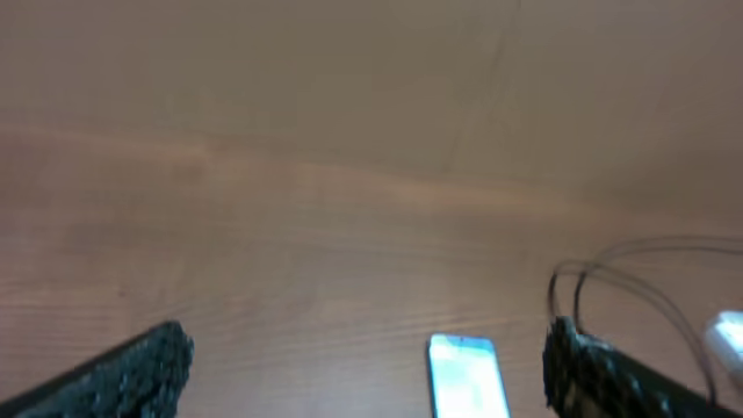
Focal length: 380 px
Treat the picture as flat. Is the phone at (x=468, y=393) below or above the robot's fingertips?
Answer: below
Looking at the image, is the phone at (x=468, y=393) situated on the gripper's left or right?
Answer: right
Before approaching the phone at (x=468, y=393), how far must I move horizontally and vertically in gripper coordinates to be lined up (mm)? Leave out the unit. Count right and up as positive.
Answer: [97, -259]
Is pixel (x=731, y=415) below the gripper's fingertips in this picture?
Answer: yes
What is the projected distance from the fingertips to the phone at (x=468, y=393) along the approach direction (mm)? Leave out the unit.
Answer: 187
